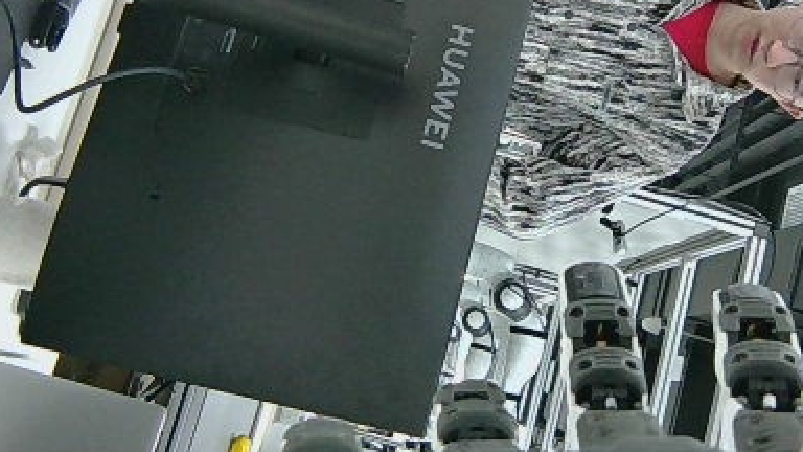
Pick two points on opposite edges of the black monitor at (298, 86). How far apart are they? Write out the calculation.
Real span ≈ 31.5 cm
Endpoints: (119, 42), (496, 136)
Apparent span = sqrt((496 - 119)^2 + (136 - 42)^2) = 389 px
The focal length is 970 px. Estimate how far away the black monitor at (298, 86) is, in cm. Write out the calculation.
Distance from the camera = focal length * real span / apparent span = 970 * 31.5 / 389 = 78.5 cm
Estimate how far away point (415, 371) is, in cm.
72.0
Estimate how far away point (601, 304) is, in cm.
30.0
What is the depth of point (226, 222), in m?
0.742
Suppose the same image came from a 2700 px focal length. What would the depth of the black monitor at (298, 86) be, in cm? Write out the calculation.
Distance from the camera = focal length * real span / apparent span = 2700 * 31.5 / 389 = 218.6 cm
